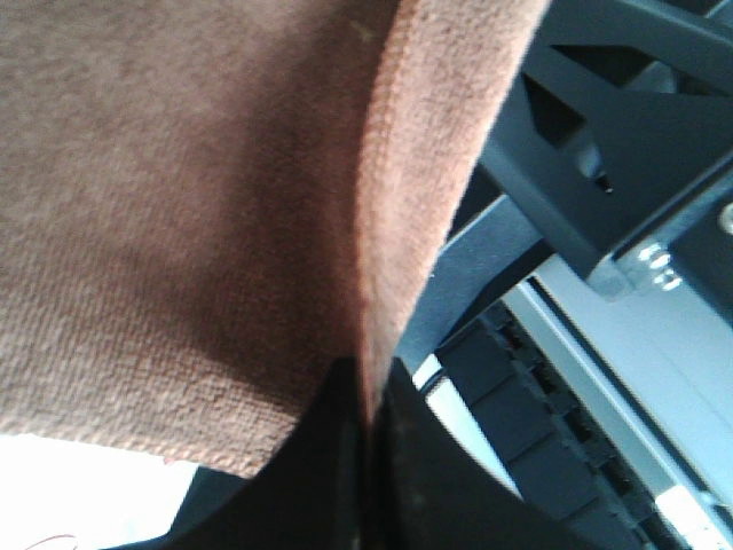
Q1. Tell me the distance from the viewpoint to point (x=267, y=217).
A1. ~5.0 inches

Q2. Which has the larger distance to the camera, point (x=263, y=236) or point (x=723, y=395)?
A2. point (x=723, y=395)

Q3. depth from camera for point (x=649, y=221)
A3. ~7.1 inches

Q4. Give me the depth of point (x=68, y=280).
A4. ~4.3 inches

Q5. What is the depth value of point (x=312, y=354)?
A5. ~4.7 inches

Q6. depth of point (x=472, y=339)
A6. ~12.9 inches

Q7. Could you tell me how far apart point (x=649, y=221) and point (x=312, y=354) really are?
A7. ~4.8 inches

Q8. Distance of point (x=267, y=217) relative to point (x=263, y=236)?
A8. ~0.2 inches

